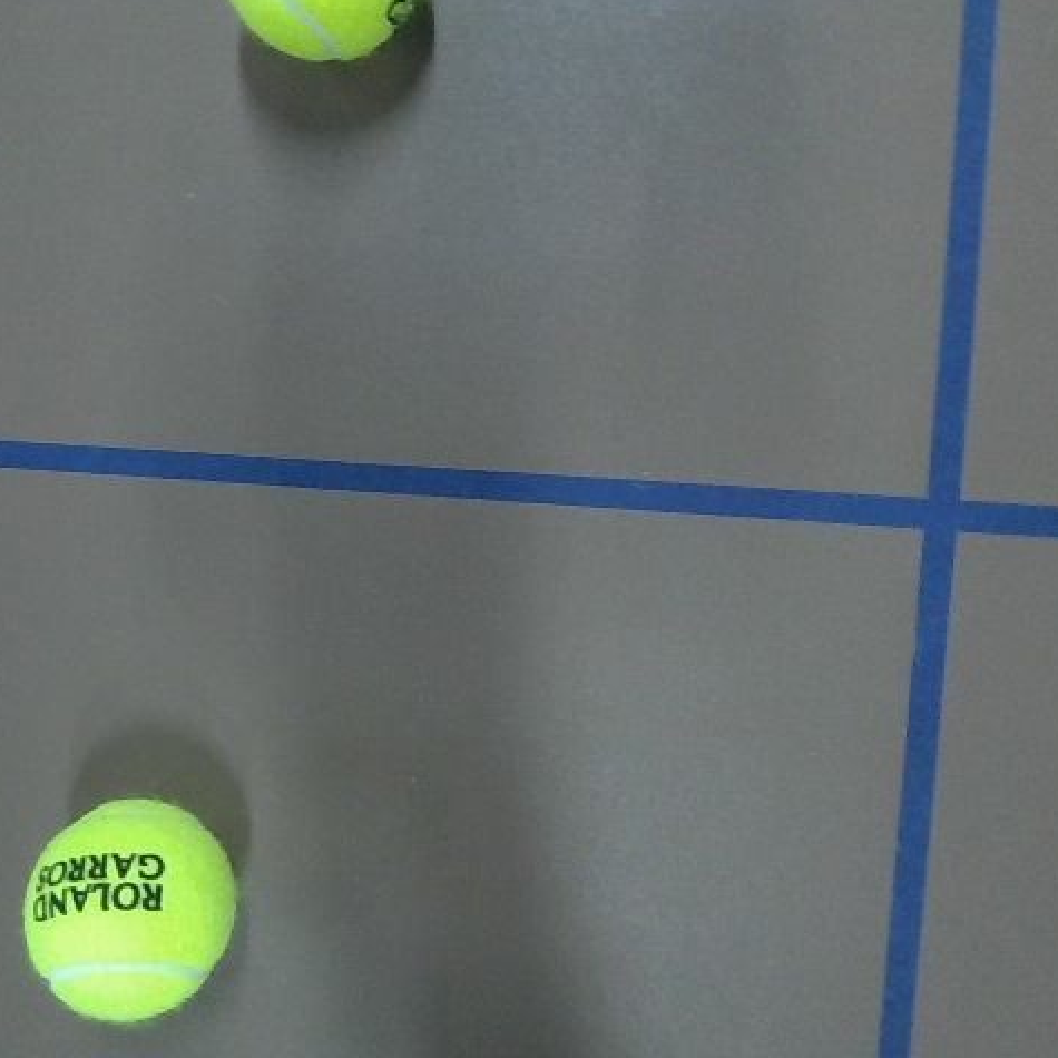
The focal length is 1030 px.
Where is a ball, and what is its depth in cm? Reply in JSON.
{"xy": [132, 896], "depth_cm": 31.7}
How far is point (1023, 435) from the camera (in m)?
0.329
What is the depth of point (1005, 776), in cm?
33.4
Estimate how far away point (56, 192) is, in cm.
37.6
